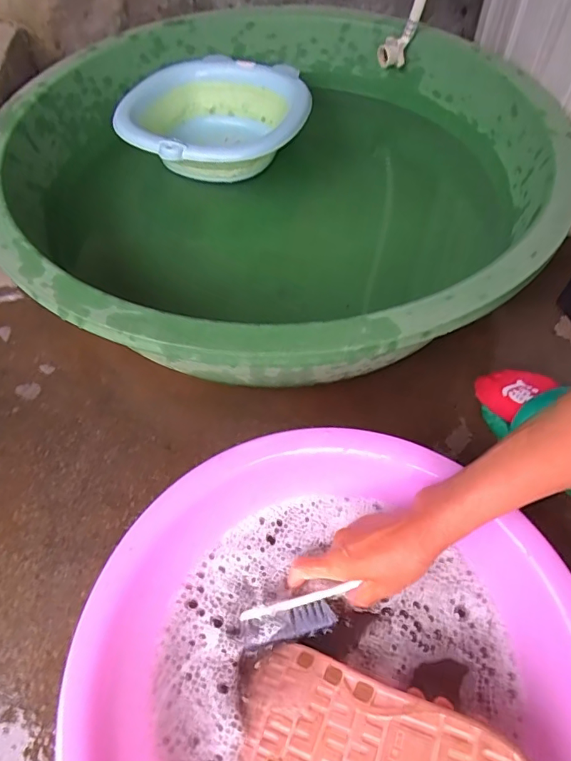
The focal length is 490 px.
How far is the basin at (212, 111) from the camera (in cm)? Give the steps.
Edge pixels: (118, 103), (300, 131)
Actual span ~ 29.0 cm
Span in the image = sqrt((300 - 118)**2 + (131 - 103)**2) = 184 px
Distance from the camera = focal length * actual span / span in the image = 490 * 29.0 / 184 = 77.2 cm
